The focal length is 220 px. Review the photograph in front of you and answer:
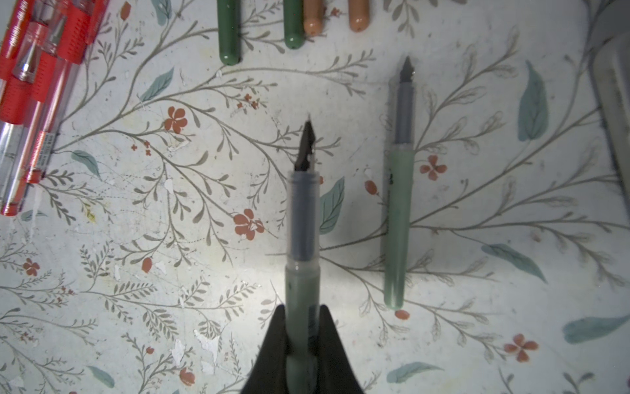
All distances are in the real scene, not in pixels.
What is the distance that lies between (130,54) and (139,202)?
8.7 centimetres

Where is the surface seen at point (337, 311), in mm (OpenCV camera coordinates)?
(20, 67, 134)

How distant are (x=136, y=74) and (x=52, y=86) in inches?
2.17

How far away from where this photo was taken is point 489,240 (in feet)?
0.383

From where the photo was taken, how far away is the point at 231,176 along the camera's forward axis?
0.136 metres

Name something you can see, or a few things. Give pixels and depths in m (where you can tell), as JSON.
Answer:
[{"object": "floral desk", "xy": [136, 238], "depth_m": 0.151}, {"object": "slim pale green pen", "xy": [303, 222]}]

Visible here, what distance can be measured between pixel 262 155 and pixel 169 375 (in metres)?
0.164

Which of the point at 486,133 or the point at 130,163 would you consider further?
the point at 130,163

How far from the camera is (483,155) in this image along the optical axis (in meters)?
0.113

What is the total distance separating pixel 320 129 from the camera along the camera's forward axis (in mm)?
125

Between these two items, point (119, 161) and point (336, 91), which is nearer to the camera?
point (336, 91)

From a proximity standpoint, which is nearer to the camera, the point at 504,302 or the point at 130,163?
the point at 504,302

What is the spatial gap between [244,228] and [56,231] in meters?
0.146

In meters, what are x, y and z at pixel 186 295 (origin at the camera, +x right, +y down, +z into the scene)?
(-0.081, 0.065, 0.150)

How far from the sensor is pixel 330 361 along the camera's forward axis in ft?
0.212

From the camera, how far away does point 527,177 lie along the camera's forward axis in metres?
0.111

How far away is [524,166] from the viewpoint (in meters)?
0.111

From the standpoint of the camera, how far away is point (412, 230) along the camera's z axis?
0.122 metres
